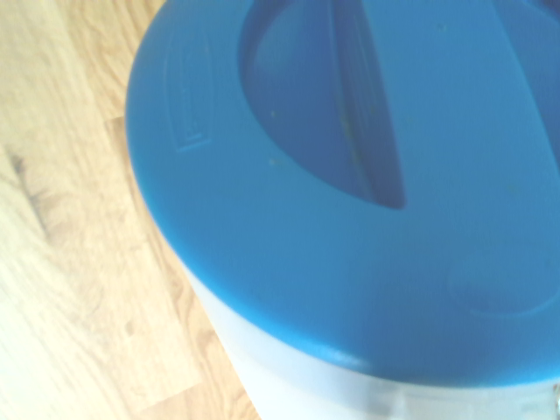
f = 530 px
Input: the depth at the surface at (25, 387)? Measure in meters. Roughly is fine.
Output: 0.43 m
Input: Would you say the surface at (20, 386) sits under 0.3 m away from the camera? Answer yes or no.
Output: No
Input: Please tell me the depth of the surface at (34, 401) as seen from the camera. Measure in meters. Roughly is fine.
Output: 0.44 m
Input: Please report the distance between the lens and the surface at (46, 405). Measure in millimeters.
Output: 448 mm
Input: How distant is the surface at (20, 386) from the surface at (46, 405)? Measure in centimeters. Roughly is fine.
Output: 3 cm
